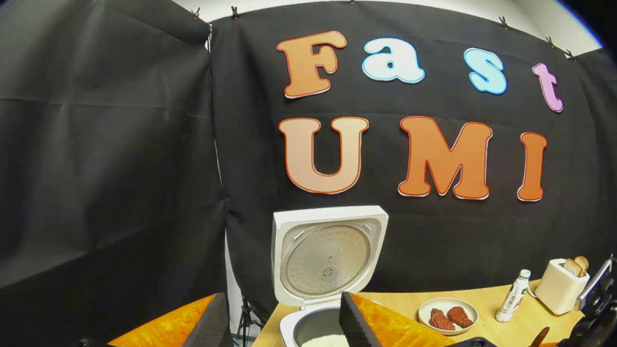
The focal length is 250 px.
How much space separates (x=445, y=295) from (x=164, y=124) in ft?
3.955

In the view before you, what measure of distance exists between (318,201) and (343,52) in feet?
2.254

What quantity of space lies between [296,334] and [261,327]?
109.6 cm

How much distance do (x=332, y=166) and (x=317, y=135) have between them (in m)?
0.146

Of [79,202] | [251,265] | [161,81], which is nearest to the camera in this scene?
[79,202]

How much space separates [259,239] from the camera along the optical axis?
1.049m

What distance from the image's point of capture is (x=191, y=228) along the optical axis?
794 millimetres

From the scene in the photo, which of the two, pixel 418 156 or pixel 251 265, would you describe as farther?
pixel 251 265

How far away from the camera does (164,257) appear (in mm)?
640

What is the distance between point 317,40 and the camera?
0.897 m

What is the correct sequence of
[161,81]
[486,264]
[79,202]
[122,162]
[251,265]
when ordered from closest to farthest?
[79,202], [122,162], [161,81], [486,264], [251,265]

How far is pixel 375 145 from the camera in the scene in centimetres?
86.8

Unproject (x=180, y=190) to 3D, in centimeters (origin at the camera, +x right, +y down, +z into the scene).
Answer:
(-43.6, 5.7, 76.3)

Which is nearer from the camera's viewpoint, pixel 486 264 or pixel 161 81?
pixel 161 81

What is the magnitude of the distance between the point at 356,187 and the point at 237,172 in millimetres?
487

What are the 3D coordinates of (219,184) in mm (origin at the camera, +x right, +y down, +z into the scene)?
(-380, 50, 1013)

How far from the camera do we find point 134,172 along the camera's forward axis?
1.846 ft

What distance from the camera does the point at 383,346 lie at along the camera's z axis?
7.6 centimetres

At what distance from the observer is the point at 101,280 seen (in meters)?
0.389

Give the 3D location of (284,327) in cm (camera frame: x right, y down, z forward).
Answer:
(-4.4, 36.6, 42.6)

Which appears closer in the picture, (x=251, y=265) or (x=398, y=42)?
(x=398, y=42)

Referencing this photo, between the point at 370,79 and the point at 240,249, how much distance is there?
985 millimetres

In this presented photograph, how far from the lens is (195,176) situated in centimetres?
85.8
